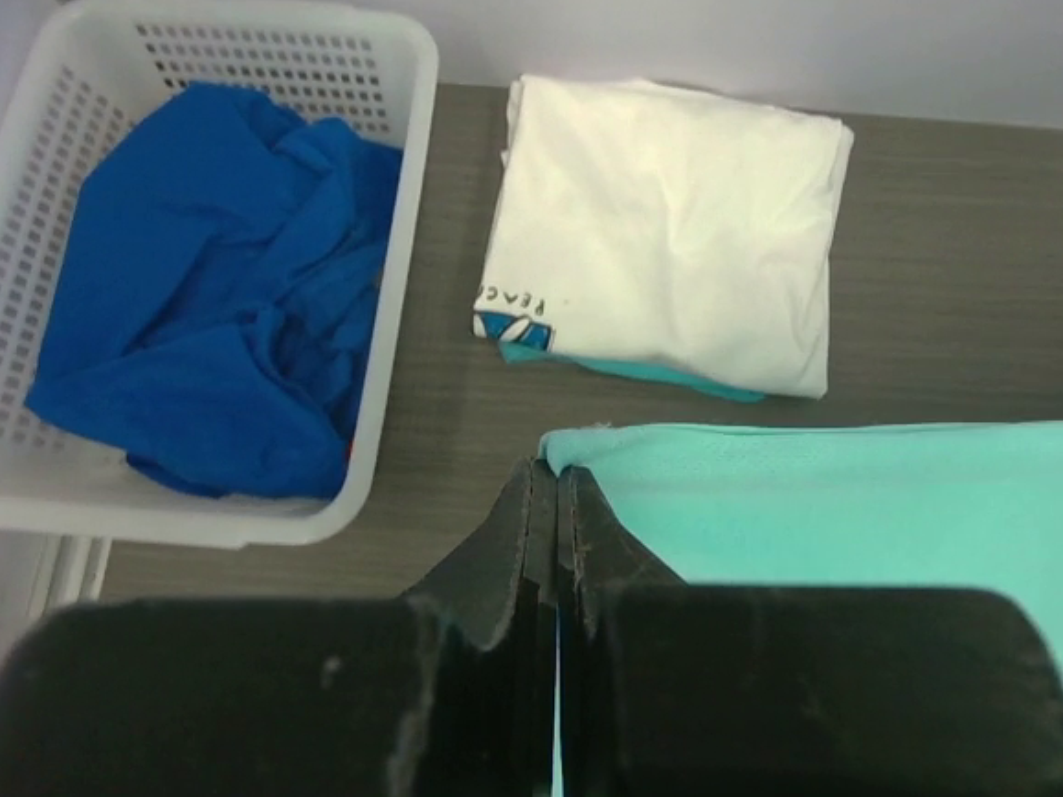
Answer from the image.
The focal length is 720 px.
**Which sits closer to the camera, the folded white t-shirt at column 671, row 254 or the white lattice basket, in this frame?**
The white lattice basket is nearer the lens.

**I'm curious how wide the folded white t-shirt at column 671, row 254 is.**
About 9.4 inches across.

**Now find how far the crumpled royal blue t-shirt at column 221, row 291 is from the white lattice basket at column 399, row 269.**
4.7 inches

